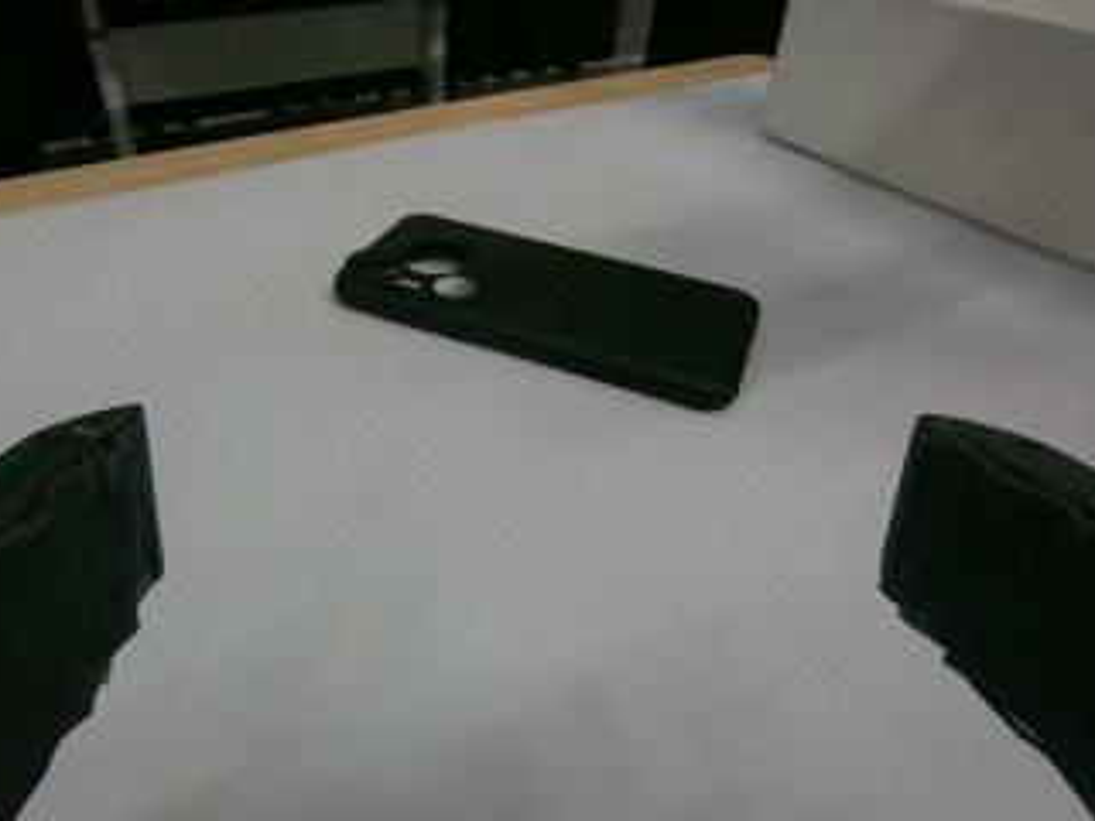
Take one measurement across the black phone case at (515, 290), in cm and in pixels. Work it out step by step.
Real size ≈ 16.0 cm
Edge pixels: (367, 247), (748, 358)
Apparent size = √((748 − 367)² + (358 − 247)²) = 397 px
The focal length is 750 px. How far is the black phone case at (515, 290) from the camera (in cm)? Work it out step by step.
Distance = focal length × real size ÷ apparent size = 750 × 16.0 ÷ 397 = 30.2 cm
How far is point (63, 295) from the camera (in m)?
0.306
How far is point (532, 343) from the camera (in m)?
0.278
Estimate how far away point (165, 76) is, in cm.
156.8
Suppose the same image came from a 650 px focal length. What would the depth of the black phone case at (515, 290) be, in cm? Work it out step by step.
Distance = focal length × real size ÷ apparent size = 650 × 16.0 ÷ 397 = 26.2 cm
